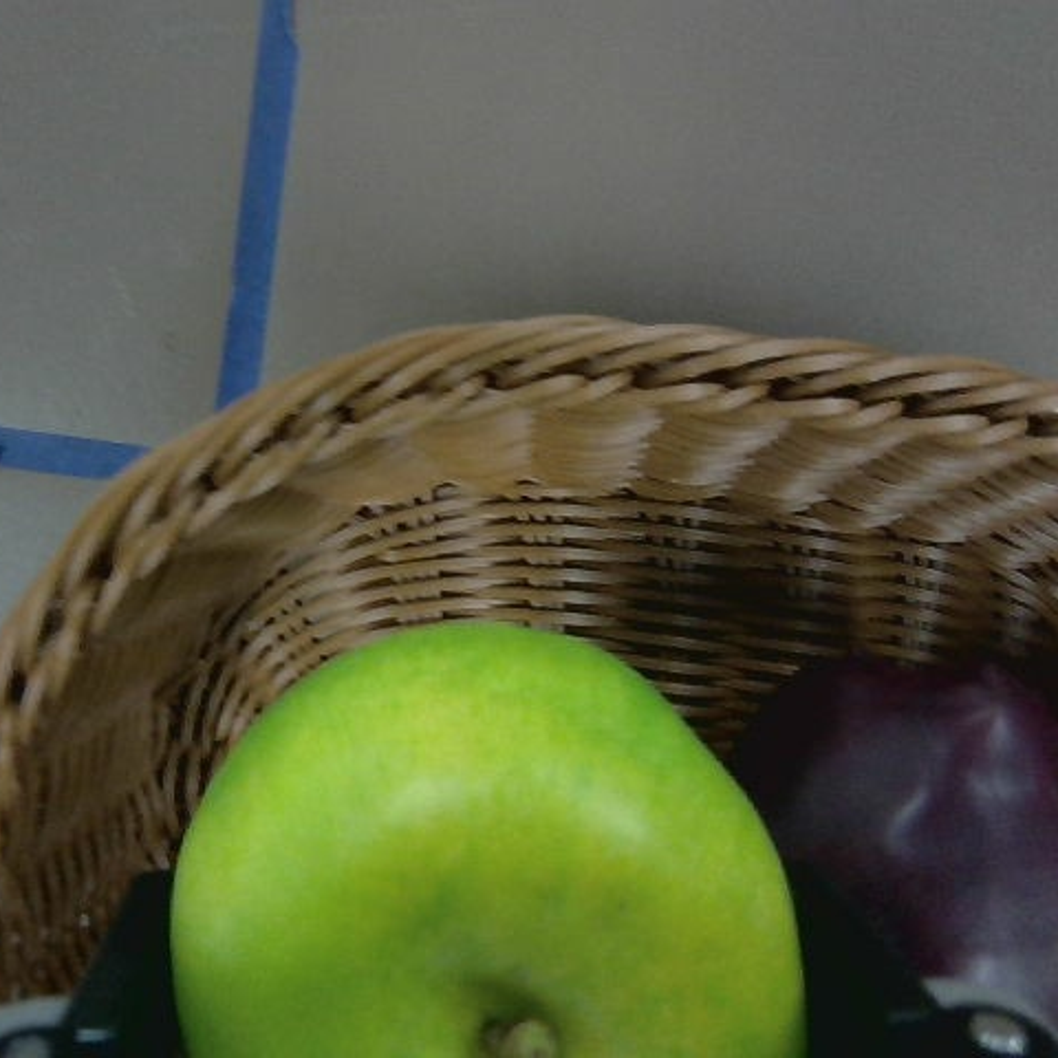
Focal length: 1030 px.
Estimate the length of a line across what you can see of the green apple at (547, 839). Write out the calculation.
True size ≈ 8.1 cm
Opposite edges: (186, 839), (768, 839)
Size in the image = 768 - 186 = 582 px
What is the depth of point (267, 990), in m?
0.13
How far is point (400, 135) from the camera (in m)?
0.25
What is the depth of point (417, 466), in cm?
22.7
